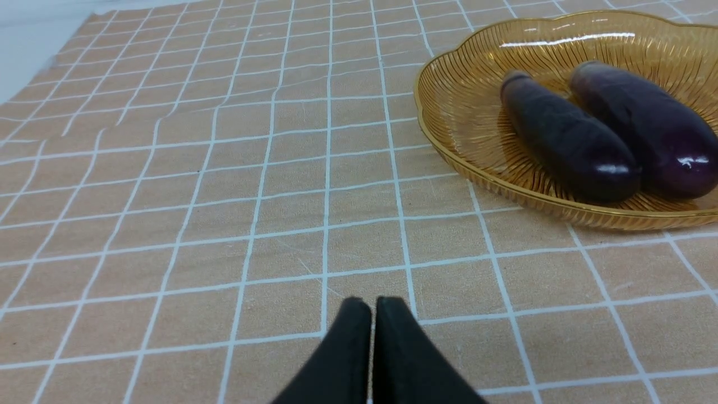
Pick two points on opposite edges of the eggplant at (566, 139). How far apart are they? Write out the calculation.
True span ≈ 4.2 cm
Opposite edges: (544, 167), (587, 113)
Span in pixels = √((587 - 544)² + (167 - 113)²) = 69 px
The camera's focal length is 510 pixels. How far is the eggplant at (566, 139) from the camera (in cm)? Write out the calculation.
Distance = focal length × true span / span in pixels = 510 × 4.2 / 69 = 31.0 cm
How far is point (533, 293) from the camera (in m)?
0.26
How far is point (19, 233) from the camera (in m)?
0.35
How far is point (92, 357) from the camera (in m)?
0.27
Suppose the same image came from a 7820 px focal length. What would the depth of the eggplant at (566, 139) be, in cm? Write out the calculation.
Distance = focal length × true span / span in pixels = 7820 × 4.2 / 69 = 476.0 cm
